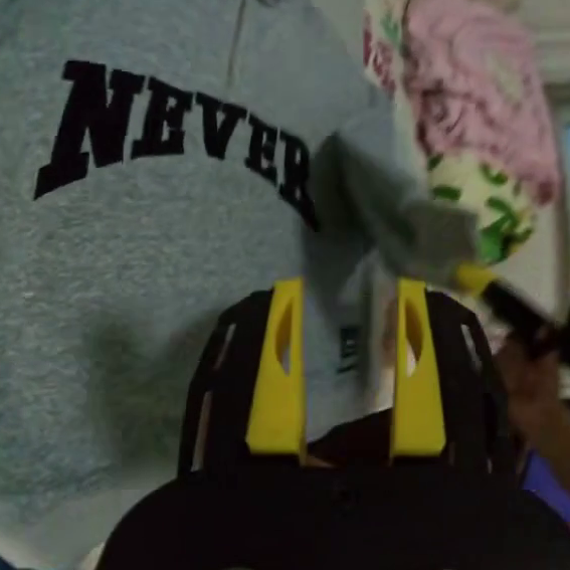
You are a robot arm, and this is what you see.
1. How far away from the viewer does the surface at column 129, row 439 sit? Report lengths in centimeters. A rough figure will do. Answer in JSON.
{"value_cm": 28}
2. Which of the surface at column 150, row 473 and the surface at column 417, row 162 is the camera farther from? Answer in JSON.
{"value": "surface at column 417, row 162"}
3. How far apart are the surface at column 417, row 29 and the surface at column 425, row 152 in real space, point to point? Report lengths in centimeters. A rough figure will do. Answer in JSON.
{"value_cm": 57}
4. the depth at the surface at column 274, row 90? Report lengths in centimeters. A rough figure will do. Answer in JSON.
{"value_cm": 42}
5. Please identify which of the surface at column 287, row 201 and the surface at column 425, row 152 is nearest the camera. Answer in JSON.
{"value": "surface at column 287, row 201"}
